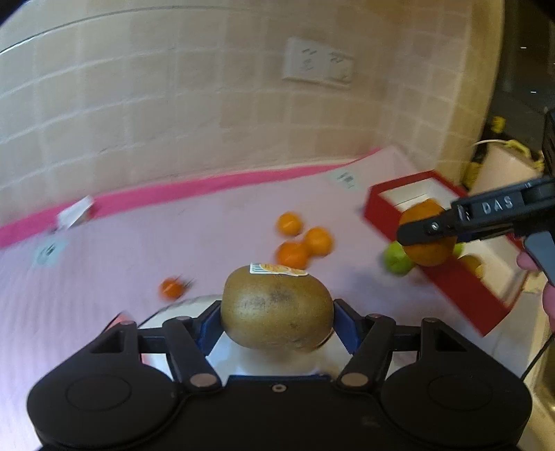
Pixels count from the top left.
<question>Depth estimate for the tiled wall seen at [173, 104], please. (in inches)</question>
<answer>Its depth is about 13.2 in.</answer>
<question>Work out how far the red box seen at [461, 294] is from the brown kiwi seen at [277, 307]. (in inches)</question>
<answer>About 12.4 in.</answer>
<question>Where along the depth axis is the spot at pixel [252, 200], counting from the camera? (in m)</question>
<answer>Looks like 0.429 m.</answer>
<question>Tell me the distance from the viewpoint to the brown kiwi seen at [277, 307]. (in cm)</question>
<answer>It's 11.3 cm away.</answer>
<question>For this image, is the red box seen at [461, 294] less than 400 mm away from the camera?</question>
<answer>Yes</answer>
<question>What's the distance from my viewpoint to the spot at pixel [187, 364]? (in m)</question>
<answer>Maybe 0.065 m.</answer>
